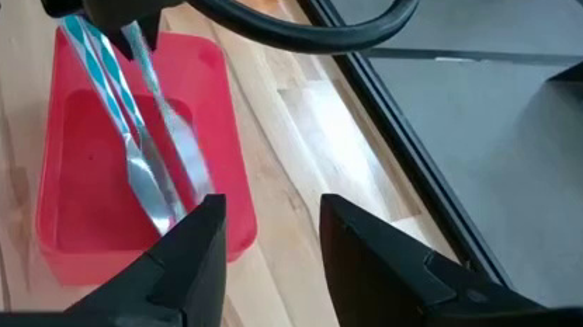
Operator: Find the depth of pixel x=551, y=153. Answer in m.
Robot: 2.247 metres
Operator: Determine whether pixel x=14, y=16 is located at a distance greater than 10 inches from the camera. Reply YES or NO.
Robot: YES
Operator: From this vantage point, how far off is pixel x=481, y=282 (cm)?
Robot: 7.2 centimetres
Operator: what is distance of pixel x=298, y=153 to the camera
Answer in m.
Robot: 0.425 metres
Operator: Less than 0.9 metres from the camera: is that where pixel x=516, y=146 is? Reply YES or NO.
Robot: NO
